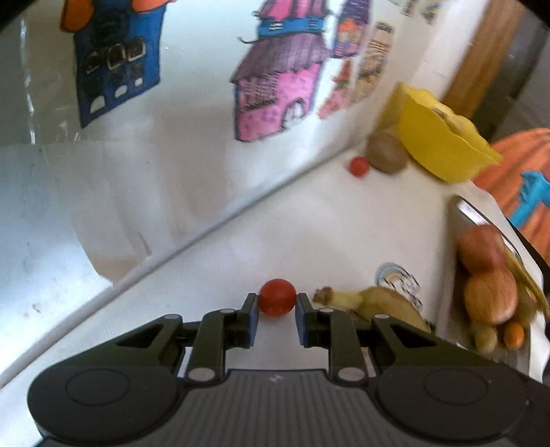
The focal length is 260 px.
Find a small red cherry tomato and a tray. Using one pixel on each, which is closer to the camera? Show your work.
Small red cherry tomato: at (277, 296), depth ≈ 15.1 cm
Tray: at (461, 206), depth ≈ 33.1 cm
Compare the depths: 15.1 < 33.1
Answer: small red cherry tomato
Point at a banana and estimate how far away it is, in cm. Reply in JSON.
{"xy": [378, 303], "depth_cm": 16.6}
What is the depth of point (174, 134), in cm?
10.7
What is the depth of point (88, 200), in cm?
8.8
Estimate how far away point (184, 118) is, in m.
0.106
